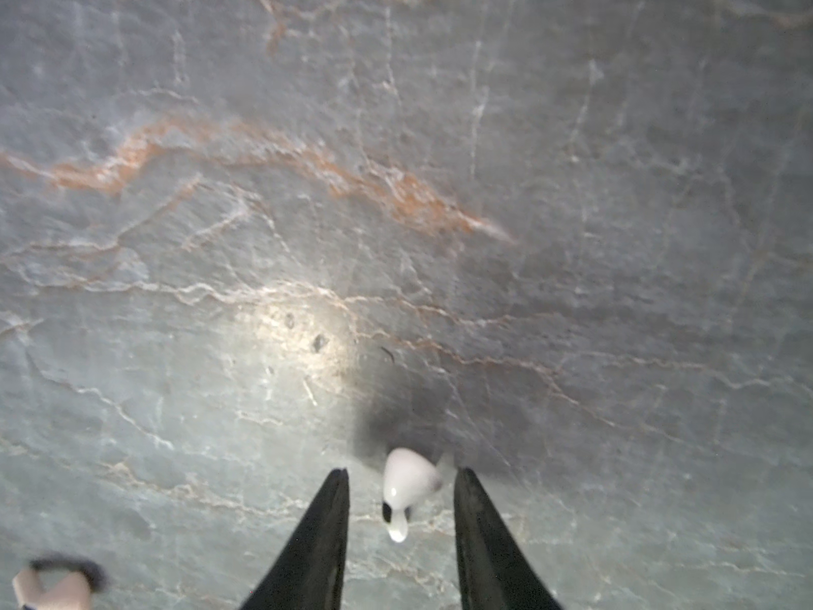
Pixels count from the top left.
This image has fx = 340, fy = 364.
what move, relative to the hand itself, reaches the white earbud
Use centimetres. Right: 0.4cm, then up: 0.2cm, then forward: 0.2cm.
